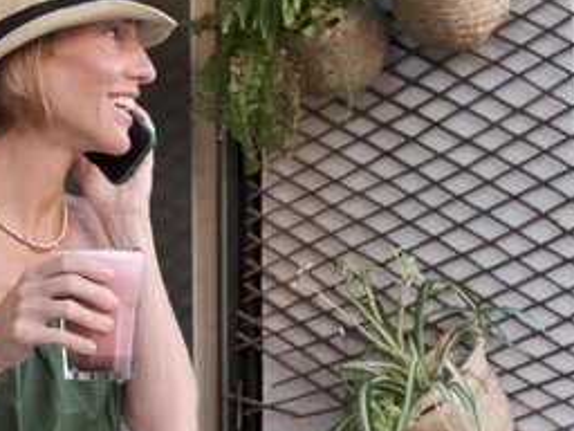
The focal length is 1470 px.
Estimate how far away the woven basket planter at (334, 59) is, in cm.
302.1
